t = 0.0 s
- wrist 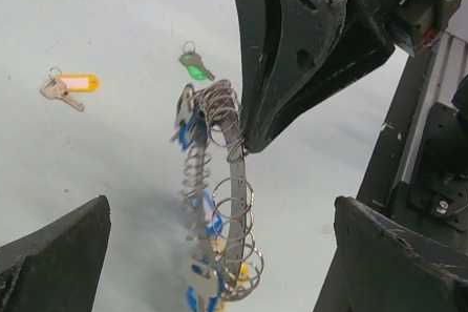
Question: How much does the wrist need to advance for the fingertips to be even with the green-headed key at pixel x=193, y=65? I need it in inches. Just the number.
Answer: 13.3

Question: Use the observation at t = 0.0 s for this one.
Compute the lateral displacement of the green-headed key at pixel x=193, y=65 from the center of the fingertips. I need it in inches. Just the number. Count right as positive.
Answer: -1.4

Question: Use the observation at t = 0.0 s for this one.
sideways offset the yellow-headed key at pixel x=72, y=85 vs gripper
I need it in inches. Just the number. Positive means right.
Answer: -6.5

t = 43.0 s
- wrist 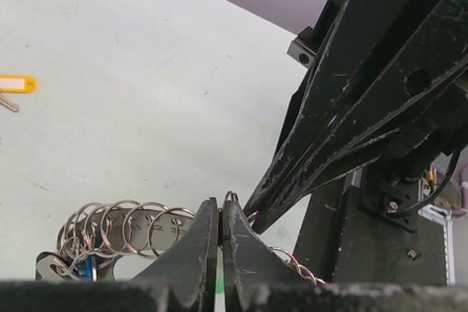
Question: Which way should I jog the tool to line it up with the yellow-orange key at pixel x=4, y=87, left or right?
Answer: left

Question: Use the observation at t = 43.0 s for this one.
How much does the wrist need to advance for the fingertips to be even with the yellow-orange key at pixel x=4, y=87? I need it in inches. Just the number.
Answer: 9.4

